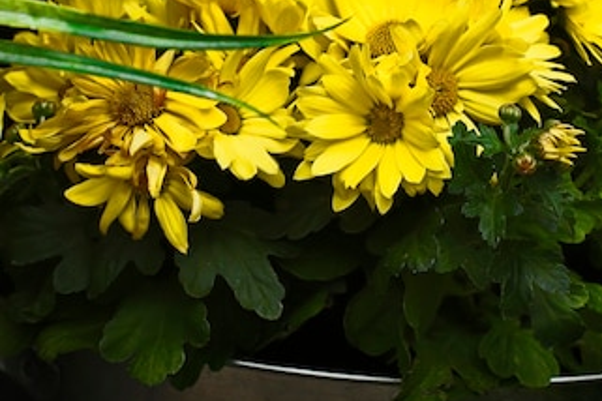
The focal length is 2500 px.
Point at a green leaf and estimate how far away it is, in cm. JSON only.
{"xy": [154, 330], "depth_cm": 100.1}
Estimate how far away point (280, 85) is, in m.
0.99
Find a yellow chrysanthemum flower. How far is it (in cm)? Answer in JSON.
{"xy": [130, 109], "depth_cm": 99.0}
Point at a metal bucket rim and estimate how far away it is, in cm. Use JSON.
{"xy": [557, 381], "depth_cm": 103.0}
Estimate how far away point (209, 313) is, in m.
1.02
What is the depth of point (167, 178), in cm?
98.3
